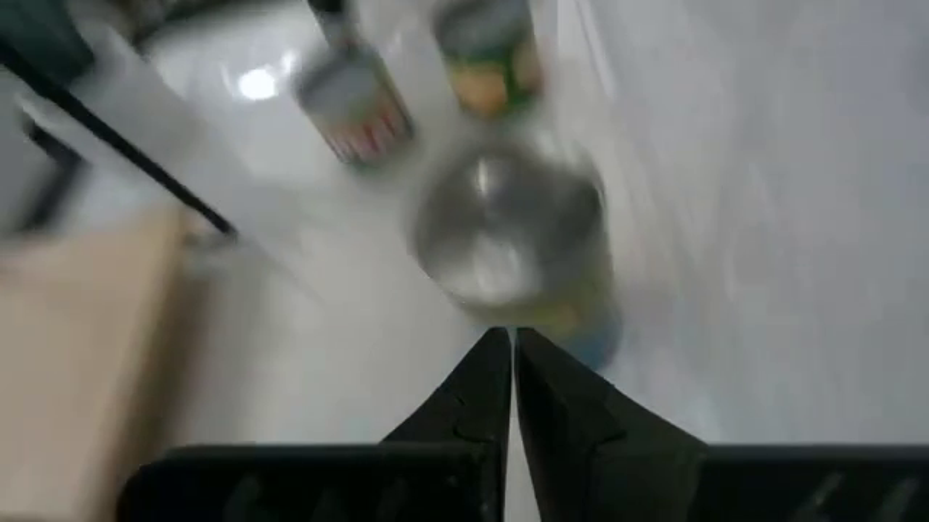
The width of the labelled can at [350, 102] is 5.6cm.
